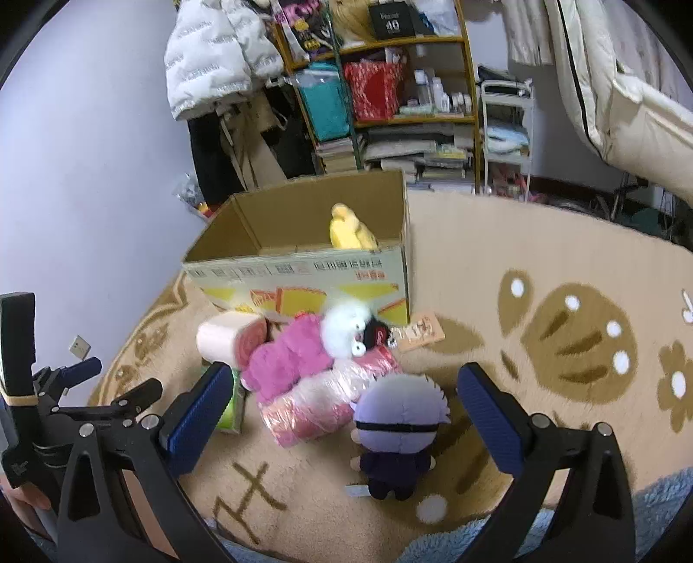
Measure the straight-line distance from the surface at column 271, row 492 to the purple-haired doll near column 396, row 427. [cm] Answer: 14.3
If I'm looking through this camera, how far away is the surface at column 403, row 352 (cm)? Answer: 26.1
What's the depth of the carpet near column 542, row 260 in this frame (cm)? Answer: 28.7
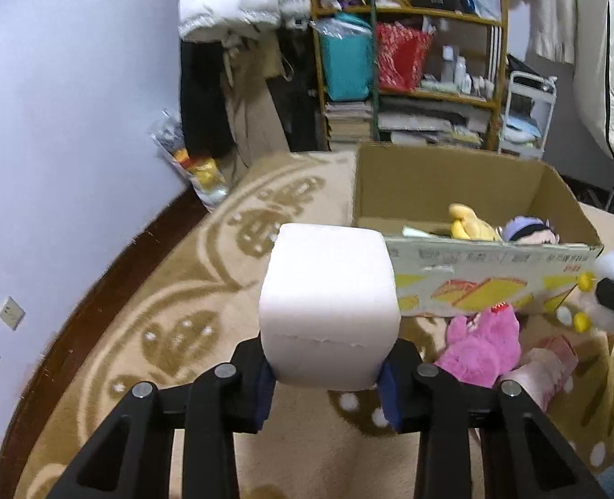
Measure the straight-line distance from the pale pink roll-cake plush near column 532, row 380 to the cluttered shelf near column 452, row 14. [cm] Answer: 103.7
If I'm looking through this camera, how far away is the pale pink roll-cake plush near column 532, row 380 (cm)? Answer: 16.6
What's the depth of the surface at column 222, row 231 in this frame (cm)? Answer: 41.1
